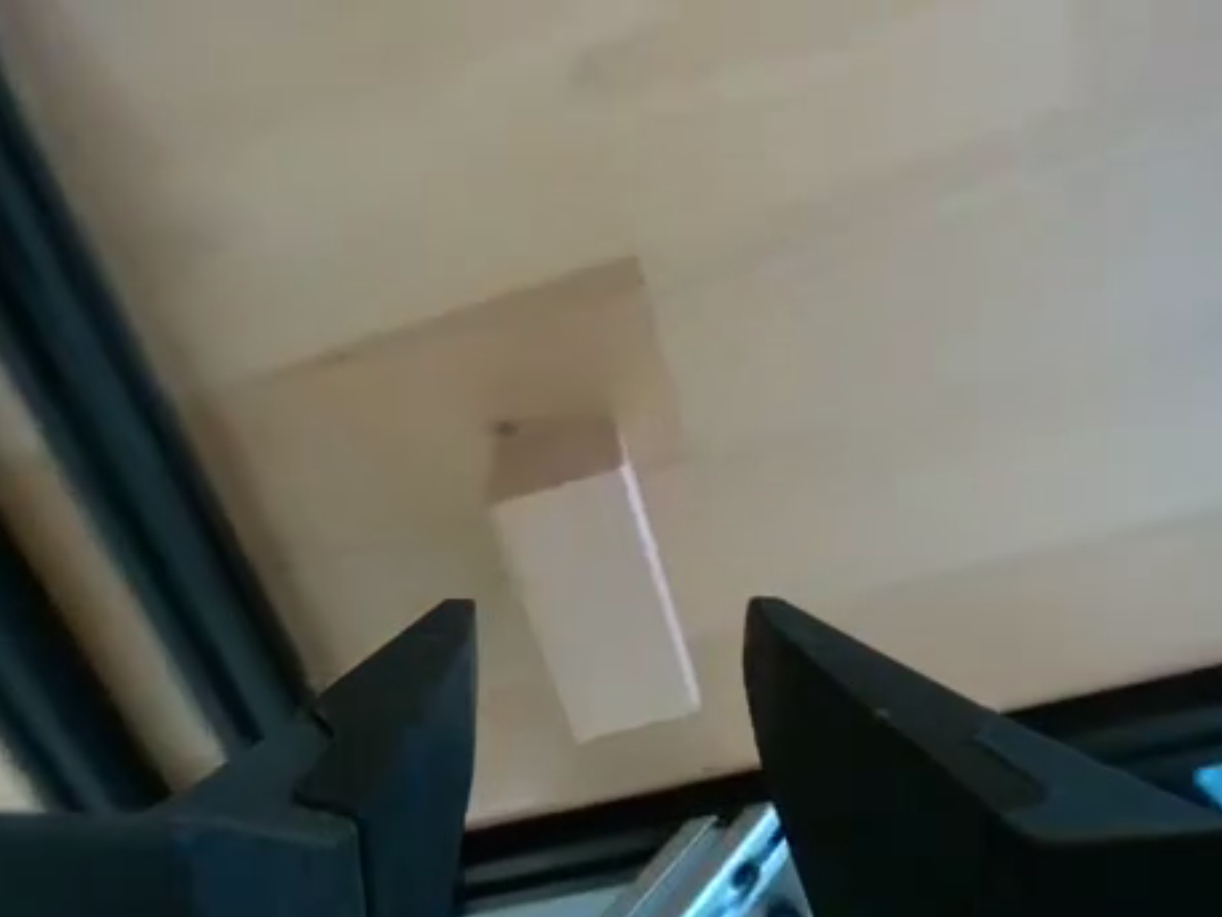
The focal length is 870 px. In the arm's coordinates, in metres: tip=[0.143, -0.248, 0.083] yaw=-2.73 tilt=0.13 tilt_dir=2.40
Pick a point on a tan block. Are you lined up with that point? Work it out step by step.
Tan block: pixel (594, 594)
Where the gripper would land: (539, 383)
Offset right in the image ≈ 0.011 m
Offset up in the image ≈ -0.038 m
Image right, in the arm's axes = (cos(yaw), sin(yaw)) = (cos(-2.73), sin(-2.73)) = (-0.916, -0.400)
Image up, in the arm's axes = (-sin(yaw), cos(yaw)) = (0.400, -0.916)
Move = offset right × image right + offset up × image up = 0.011 × (-0.916, -0.400) + (-0.038) × (0.400, -0.916) = (-0.025, 0.030) m
Target = tip + move = (0.143, -0.248) + (-0.025, 0.030) = (0.118, -0.218) m
Distance to move = √((-0.025)² + 0.030²) = 0.039 m
Lined up (within 0.02 m)? 0.039 ≥ 0.02, so no
